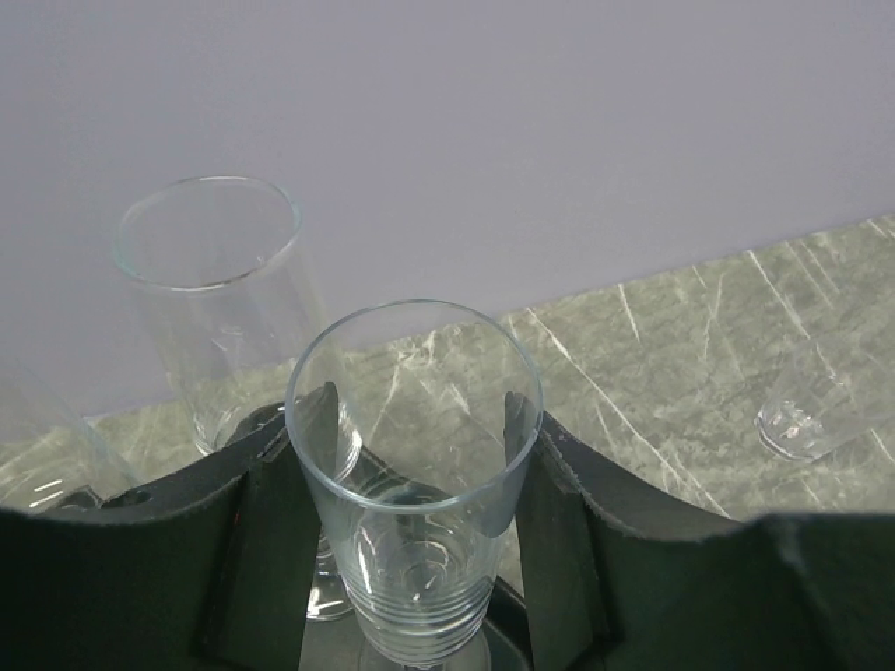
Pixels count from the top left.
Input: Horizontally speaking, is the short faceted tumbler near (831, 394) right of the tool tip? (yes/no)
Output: yes
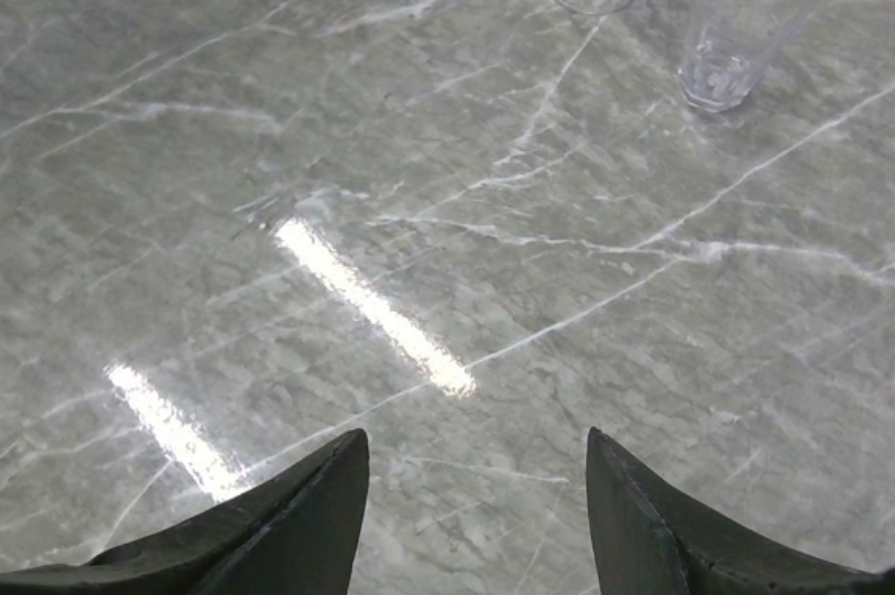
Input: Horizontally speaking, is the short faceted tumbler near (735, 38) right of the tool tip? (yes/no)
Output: yes
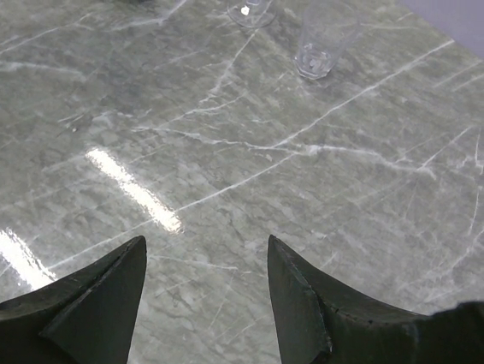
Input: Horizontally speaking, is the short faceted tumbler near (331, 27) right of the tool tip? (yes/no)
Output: yes
